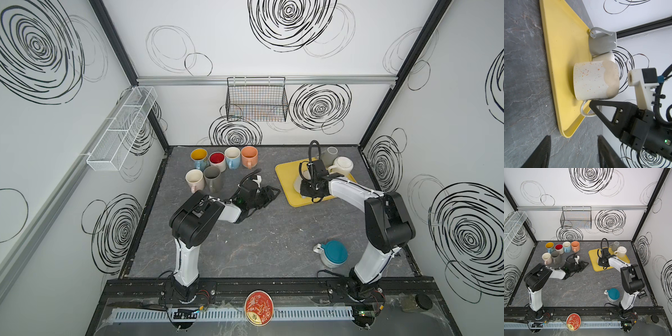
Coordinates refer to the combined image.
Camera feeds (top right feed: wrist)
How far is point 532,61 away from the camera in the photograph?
129 mm

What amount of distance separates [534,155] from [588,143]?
1.039ft

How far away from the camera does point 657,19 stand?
0.565 metres

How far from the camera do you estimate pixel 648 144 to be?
0.179 metres

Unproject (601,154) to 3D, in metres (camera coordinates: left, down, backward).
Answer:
(-0.011, 0.057, -0.082)

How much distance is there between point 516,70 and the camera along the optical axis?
105mm

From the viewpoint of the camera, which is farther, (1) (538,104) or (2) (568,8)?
(2) (568,8)

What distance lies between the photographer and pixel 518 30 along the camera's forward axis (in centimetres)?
11.1

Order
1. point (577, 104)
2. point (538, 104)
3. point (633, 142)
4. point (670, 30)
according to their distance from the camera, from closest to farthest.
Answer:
1. point (538, 104)
2. point (633, 142)
3. point (577, 104)
4. point (670, 30)

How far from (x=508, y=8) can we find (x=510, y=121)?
125 millimetres

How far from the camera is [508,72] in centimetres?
9.7

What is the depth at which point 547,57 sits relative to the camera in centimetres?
15.1

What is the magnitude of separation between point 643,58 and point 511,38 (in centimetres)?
65.8

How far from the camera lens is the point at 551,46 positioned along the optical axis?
167 mm

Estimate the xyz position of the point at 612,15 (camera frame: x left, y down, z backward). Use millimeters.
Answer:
(-116, -324, -503)

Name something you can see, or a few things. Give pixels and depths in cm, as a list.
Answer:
- cream speckled ceramic mug [595, 81]: 20.3 cm

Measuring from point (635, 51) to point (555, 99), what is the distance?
24.06 inches

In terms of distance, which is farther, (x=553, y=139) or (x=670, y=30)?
(x=670, y=30)
